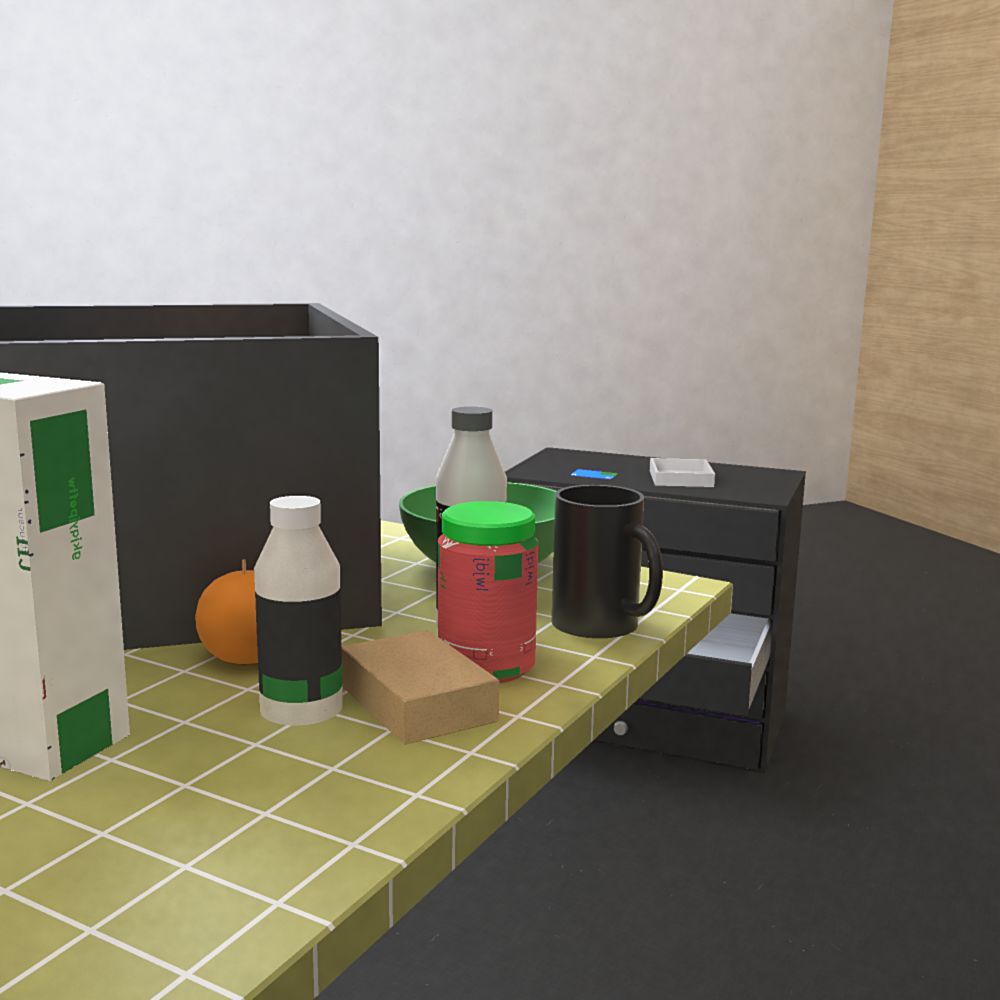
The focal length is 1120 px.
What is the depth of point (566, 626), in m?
0.845
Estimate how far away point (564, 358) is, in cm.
370.6
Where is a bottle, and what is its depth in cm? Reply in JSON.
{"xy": [298, 617], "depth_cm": 67.1}
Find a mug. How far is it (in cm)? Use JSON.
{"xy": [601, 561], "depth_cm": 82.2}
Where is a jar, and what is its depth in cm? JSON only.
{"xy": [489, 585], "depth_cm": 73.0}
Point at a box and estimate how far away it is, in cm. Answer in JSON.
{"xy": [419, 686], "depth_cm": 67.8}
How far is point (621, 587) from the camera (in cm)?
83.1
